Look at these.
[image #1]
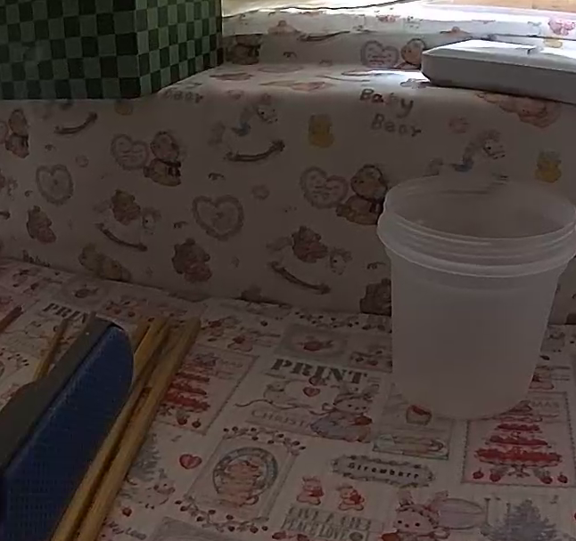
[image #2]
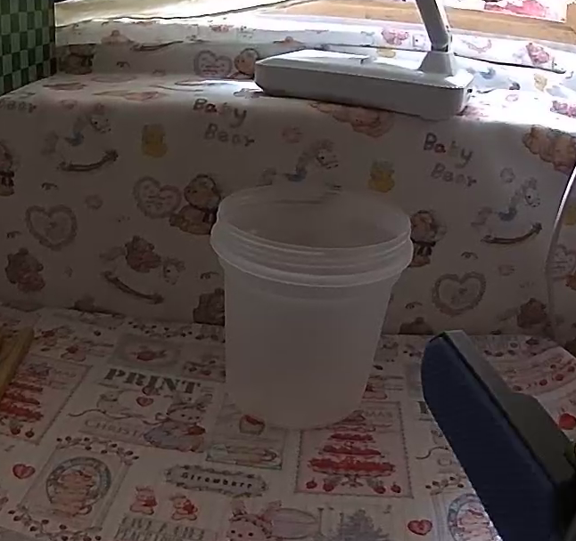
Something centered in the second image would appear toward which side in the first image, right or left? right
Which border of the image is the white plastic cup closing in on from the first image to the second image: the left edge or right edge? left edge
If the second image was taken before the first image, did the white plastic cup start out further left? yes
